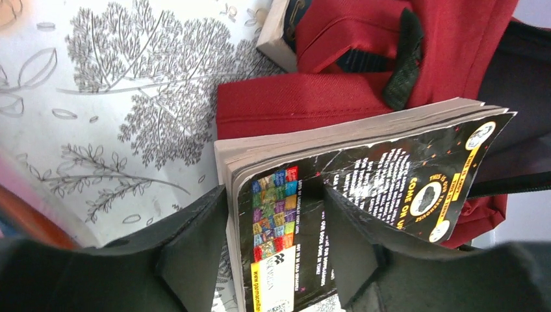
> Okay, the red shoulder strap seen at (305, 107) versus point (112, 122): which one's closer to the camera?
The closer one is point (112, 122).
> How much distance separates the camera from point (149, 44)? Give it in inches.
It's about 5.8 inches away.
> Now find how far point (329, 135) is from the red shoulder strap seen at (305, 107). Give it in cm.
Close to 2.2 centimetres.
